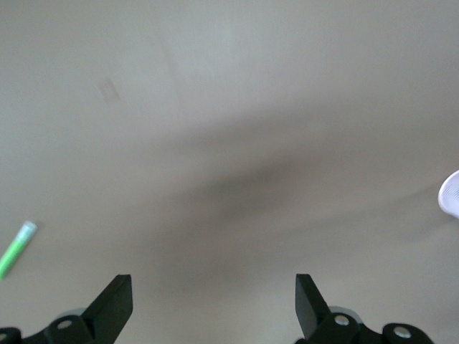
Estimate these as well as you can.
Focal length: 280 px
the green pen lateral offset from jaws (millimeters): 310 to the left
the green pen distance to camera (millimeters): 436
